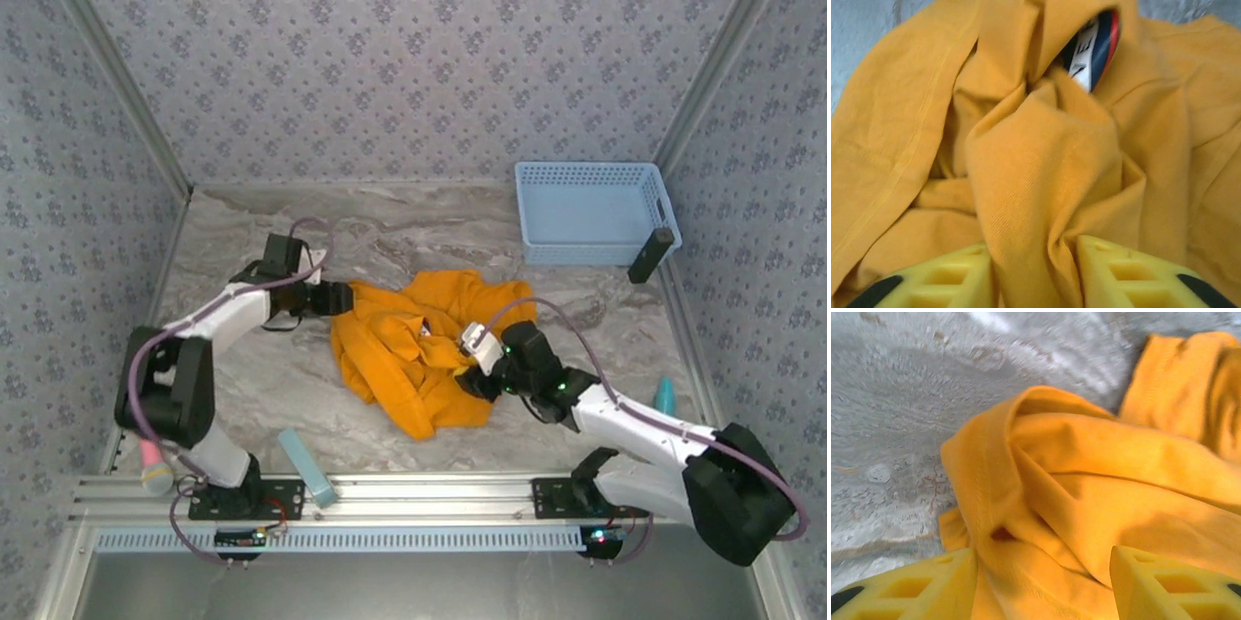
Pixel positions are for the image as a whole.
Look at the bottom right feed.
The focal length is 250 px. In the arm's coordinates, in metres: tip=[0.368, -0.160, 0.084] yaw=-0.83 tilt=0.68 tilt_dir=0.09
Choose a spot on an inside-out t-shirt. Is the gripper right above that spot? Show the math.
Inside-out t-shirt: at (1087, 473)
Where the gripper would land: (1020, 547)
Gap right in the picture ≈ 0.038 m
Gap up in the picture ≈ 0.034 m
Picture right, in the arm's axes = (cos(yaw), sin(yaw)) = (cos(-0.83), sin(-0.83)) = (0.675, -0.738)
Picture up, in the arm's axes = (-sin(yaw), cos(yaw)) = (0.738, 0.675)
Move = gap right · picture right + gap up · picture up = 0.038 · (0.675, -0.738) + 0.034 · (0.738, 0.675) = (0.051, -0.005) m
Target = tip + move = (0.368, -0.160) + (0.051, -0.005) = (0.419, -0.165) m
Length of the move = √(0.051² + (-0.005)²) = 0.051 m
Lined up (within 0.02 m)? 0.051 ≥ 0.02, so no
